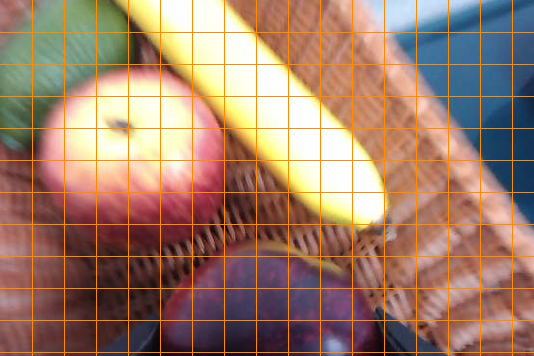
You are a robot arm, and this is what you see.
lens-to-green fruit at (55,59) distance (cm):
18.8
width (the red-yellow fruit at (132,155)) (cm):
6.7
